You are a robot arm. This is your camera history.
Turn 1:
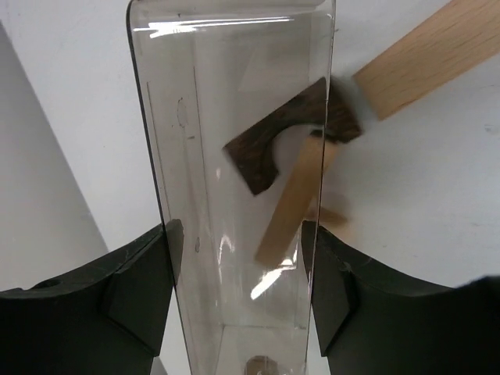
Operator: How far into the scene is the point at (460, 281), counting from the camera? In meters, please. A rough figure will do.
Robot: 0.15
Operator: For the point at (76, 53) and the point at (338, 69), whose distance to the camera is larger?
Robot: point at (76, 53)
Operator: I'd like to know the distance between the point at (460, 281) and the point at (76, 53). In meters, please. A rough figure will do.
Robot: 0.36
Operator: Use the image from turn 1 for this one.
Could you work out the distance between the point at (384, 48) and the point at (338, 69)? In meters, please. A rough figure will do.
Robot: 0.02
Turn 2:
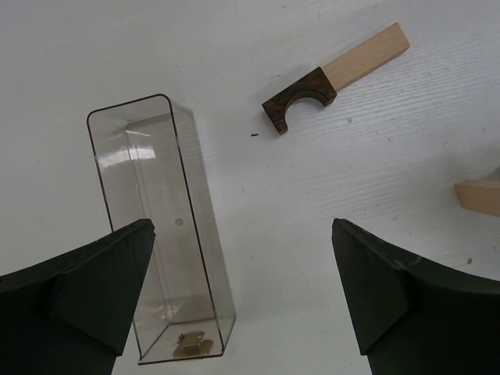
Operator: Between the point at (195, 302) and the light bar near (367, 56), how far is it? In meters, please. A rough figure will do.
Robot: 0.29
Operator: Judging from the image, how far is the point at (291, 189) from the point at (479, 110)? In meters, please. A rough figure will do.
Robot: 0.18
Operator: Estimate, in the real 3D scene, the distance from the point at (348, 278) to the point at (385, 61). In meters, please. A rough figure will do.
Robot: 0.22
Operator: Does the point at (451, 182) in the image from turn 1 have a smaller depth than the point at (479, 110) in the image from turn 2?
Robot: Yes.
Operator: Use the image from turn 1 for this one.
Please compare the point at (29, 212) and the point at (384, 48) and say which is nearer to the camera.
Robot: point at (384, 48)
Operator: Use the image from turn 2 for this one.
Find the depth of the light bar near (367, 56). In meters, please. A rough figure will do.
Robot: 0.27
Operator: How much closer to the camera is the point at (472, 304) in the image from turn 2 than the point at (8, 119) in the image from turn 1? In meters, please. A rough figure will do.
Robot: 0.39
